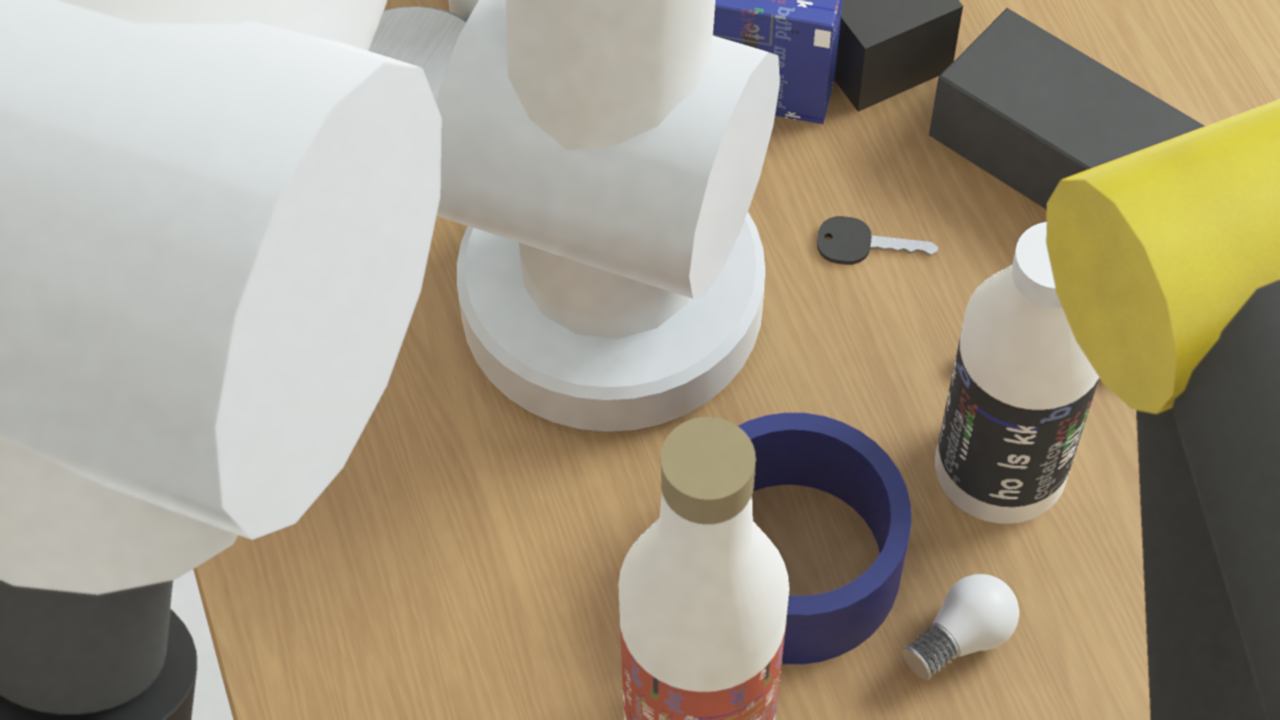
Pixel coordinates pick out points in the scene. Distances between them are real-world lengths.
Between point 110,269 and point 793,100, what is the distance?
668mm

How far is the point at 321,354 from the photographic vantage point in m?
0.465

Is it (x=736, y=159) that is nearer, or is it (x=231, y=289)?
(x=231, y=289)

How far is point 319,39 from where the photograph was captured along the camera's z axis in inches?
18.11

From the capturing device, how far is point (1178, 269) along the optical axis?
51.4 centimetres

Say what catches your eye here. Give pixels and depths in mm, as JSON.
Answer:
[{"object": "key", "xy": [860, 241], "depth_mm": 1027}]

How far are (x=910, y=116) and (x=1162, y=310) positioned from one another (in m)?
0.563

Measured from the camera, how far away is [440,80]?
3.408ft

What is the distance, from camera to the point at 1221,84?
1.078 m

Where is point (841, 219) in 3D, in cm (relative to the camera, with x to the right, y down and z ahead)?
(9.3, -6.5, 103.4)

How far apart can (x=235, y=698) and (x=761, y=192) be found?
33.8cm

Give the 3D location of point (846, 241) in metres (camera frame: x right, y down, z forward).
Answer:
(0.095, -0.054, 1.028)

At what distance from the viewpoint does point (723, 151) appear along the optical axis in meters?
0.856

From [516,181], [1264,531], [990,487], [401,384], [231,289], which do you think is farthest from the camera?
[401,384]

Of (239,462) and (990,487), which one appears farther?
(990,487)

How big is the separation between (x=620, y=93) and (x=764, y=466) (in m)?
0.195

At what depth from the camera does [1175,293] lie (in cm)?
51.3

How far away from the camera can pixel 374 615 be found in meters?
0.934
